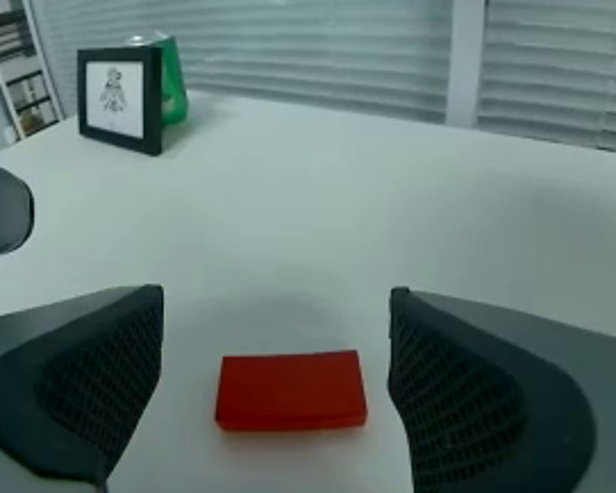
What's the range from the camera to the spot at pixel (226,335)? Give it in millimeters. Close to 182 millimeters.
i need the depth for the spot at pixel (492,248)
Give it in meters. I'd estimate 0.209 meters.
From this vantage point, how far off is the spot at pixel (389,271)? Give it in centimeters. 20.5 centimeters, roughly.
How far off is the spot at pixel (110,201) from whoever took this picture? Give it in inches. About 10.5 inches.
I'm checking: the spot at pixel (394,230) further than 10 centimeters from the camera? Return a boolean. true
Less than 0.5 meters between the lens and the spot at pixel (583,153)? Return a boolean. true
